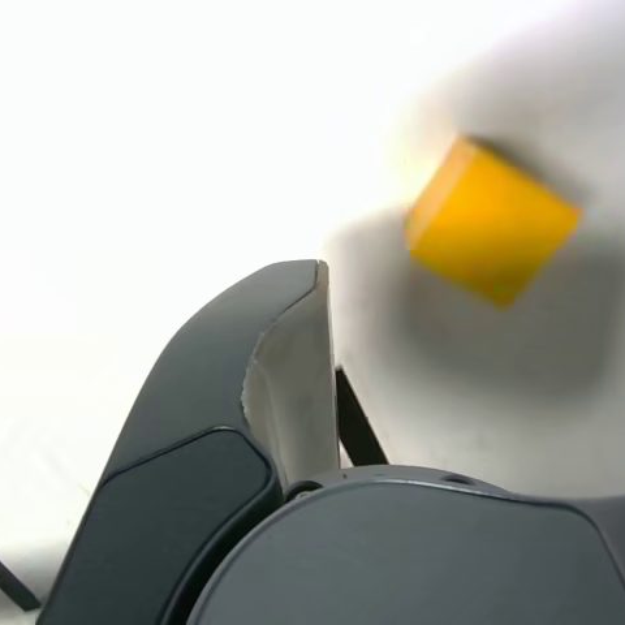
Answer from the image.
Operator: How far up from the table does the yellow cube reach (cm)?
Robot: 4.0
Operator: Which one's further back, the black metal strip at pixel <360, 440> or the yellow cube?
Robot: black metal strip
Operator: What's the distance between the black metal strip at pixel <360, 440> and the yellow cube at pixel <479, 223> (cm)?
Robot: 13.6
